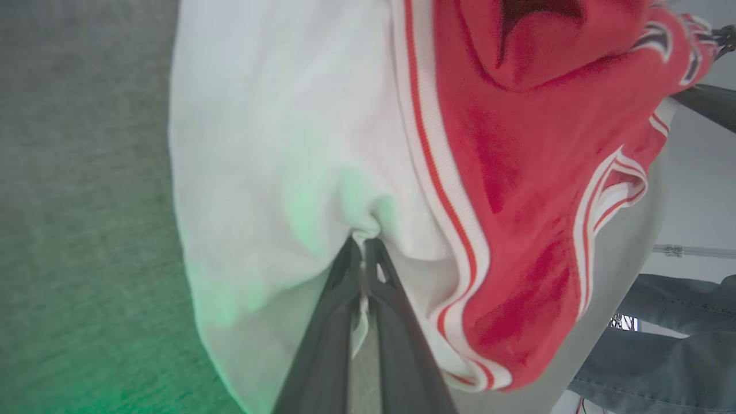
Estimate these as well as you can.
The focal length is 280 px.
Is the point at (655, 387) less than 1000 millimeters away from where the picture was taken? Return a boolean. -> true
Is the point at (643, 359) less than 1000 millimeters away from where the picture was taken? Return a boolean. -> true
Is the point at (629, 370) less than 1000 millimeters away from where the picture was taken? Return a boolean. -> true
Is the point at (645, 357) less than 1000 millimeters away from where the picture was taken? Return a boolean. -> true
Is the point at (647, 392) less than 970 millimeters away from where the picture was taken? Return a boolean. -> true
